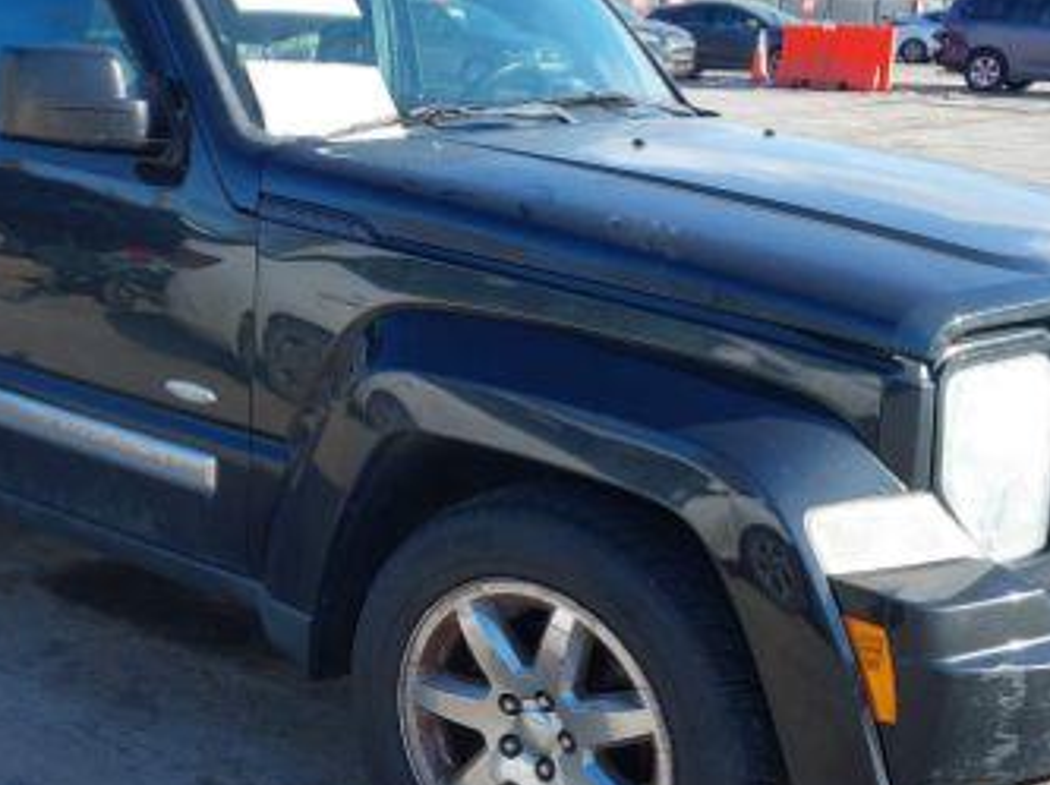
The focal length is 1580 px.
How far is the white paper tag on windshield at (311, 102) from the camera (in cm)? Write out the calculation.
Edges: (255, 98), (392, 98)
Real size ≈ 29.6 cm
Size in the image = 392 - 255 = 137 px
Depth = focal length · real size / size in the image = 1580 · 29.6 / 137 = 341.4 cm
